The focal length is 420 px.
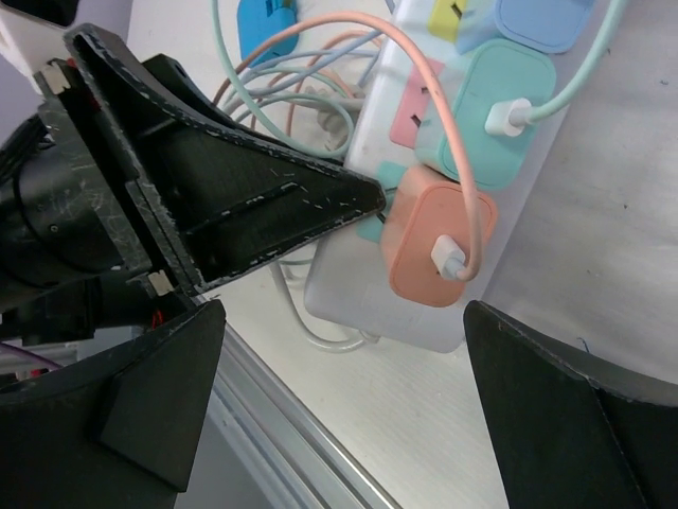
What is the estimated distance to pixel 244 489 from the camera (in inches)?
14.11

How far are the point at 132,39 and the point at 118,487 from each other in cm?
63.1

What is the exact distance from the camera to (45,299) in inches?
14.32

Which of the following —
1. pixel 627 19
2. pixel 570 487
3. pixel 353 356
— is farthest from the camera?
pixel 353 356

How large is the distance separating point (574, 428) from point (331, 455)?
0.235 m

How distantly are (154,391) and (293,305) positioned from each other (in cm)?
21.0

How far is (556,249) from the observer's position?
0.609 ft

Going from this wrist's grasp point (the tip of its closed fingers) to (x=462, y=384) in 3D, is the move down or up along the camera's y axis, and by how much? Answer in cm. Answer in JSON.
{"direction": "down", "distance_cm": 4.7}

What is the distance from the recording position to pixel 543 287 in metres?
0.189

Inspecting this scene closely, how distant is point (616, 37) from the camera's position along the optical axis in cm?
16.9

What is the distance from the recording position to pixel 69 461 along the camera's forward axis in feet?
0.221

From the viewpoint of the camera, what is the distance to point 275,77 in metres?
0.324

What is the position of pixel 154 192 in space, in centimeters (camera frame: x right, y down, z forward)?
(-7.0, -2.5, 14.9)

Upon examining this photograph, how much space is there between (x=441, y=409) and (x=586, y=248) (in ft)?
0.368

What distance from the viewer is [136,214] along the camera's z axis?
157 mm

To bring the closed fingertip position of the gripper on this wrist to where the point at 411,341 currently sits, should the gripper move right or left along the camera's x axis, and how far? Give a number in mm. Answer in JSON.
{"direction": "right", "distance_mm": 31}

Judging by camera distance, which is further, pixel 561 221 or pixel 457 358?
pixel 457 358

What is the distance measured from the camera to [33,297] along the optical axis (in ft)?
0.625

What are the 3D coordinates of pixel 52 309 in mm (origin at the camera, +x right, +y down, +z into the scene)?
(-263, 43, 367)

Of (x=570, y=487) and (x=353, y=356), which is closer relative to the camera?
(x=570, y=487)

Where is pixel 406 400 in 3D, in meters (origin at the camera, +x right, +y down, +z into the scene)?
(0.034, 0.081, 0.243)

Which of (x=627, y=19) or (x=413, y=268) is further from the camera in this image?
(x=627, y=19)

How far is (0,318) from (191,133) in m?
0.314

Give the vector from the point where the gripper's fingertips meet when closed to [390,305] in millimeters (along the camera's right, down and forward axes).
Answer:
(20, 2, 34)

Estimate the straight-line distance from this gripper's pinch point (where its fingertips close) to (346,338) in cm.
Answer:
13.1

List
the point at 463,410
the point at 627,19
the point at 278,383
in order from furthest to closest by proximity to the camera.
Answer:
the point at 278,383 > the point at 463,410 > the point at 627,19

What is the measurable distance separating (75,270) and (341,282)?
0.115m
